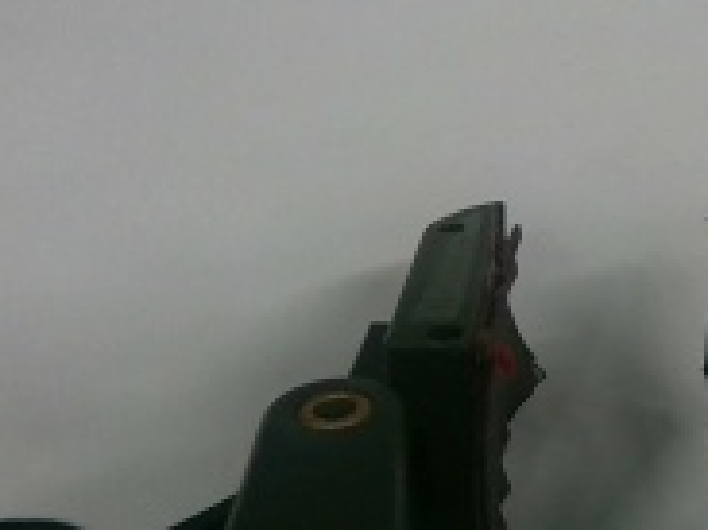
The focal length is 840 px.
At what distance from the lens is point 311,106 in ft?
0.47

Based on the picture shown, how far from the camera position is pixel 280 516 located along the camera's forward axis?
0.201 ft

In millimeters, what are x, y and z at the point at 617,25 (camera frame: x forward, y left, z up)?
(148, -48, 44)

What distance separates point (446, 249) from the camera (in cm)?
9.1

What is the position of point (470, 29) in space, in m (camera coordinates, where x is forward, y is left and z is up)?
(0.149, -0.021, 0.042)

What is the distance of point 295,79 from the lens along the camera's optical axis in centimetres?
14.7

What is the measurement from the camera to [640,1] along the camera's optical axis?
15.0 cm

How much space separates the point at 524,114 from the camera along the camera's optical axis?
0.455ft

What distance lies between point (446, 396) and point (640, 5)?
0.350ft

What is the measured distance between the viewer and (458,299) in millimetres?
80

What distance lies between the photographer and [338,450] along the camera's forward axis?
6.7 centimetres

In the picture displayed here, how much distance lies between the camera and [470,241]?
0.299 feet

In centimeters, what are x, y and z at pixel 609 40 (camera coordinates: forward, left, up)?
(14.6, -4.6, 4.1)

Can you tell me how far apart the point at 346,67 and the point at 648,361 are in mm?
71
